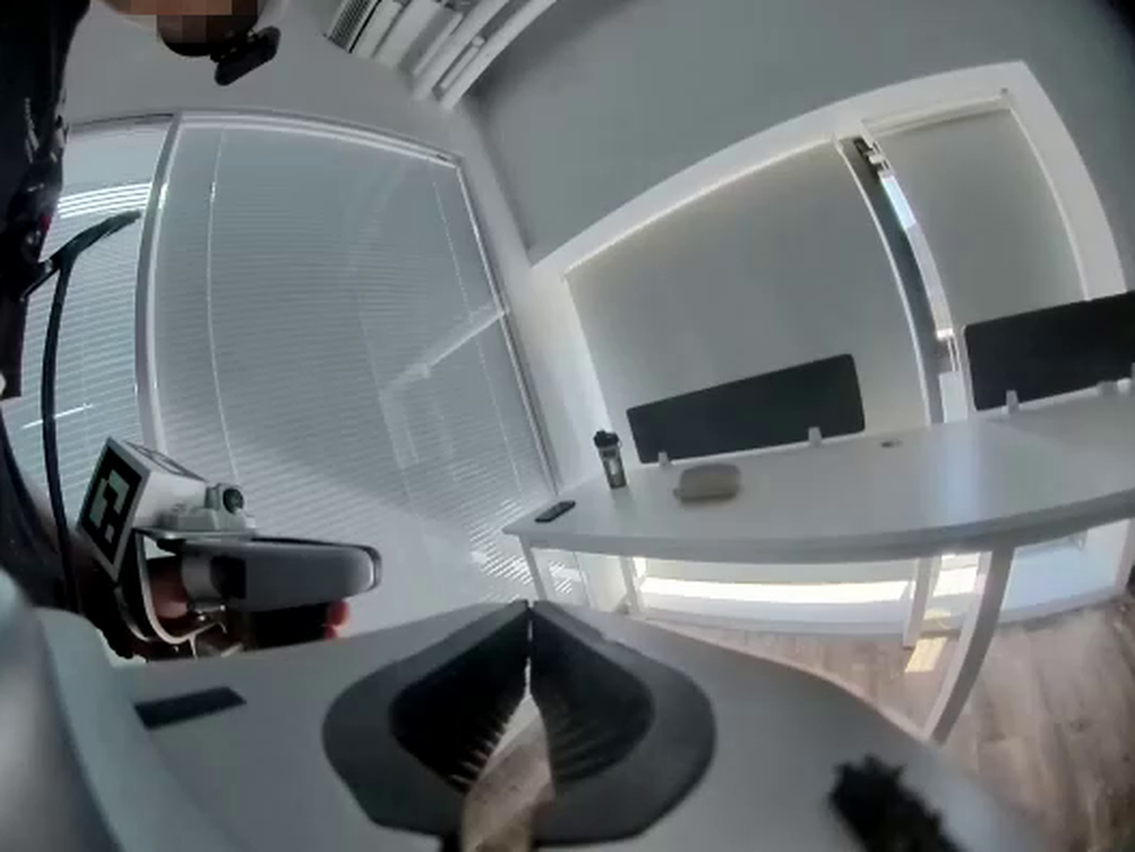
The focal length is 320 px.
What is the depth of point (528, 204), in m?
1.427
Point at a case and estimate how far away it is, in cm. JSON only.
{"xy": [711, 479], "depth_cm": 77.8}
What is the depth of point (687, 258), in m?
1.167
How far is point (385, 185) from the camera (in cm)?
103.2
